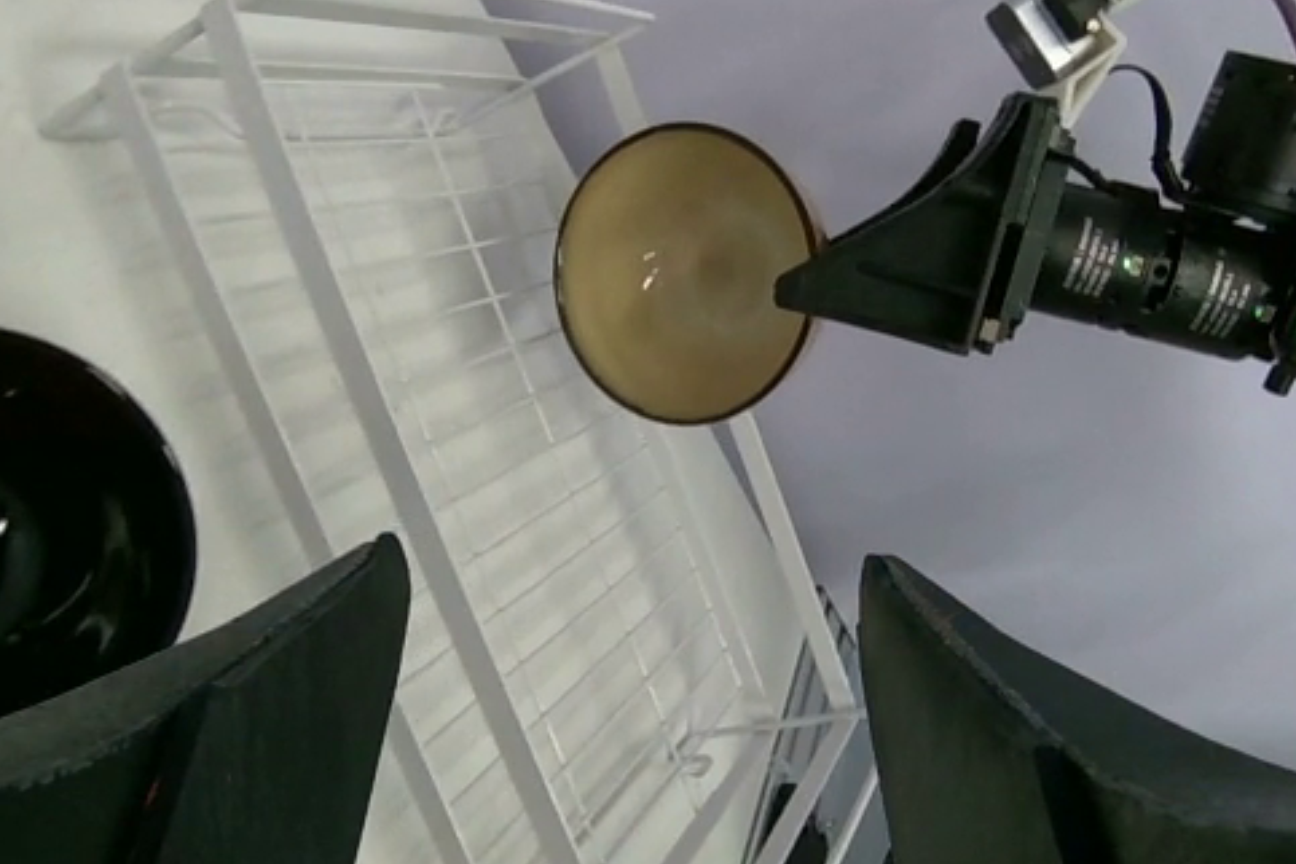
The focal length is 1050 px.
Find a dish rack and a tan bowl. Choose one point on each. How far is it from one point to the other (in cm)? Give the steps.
Dish rack: pixel (358, 178), depth ~ 51.4 cm
Tan bowl: pixel (685, 224), depth ~ 48.6 cm
Difference across the image ~ 16.3 cm
Depth difference = 51.4 - 48.6 = 2.8 cm
Straight-line distance = sqrt(difference across the image**2 + depth difference**2) = sqrt(16.3**2 + 2.8**2) = 16.5 cm
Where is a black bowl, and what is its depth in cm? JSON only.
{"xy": [6, 513], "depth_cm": 31.5}
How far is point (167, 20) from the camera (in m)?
0.436
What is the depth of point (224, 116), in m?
0.448
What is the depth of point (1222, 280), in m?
0.426
